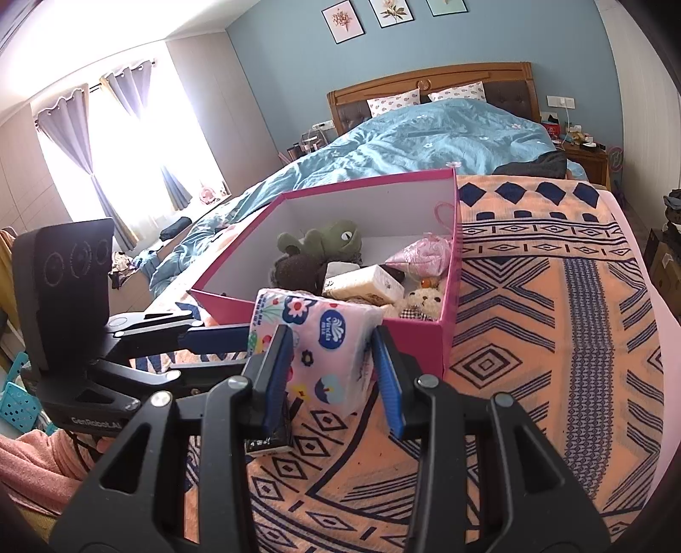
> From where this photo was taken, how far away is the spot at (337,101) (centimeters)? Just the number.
203.8
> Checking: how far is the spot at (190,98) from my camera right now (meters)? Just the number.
1.878
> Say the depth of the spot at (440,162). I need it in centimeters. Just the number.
89.8
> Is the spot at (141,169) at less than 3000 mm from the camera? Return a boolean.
true
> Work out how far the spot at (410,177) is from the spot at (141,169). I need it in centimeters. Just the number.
260.1
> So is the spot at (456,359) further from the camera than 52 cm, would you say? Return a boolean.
false
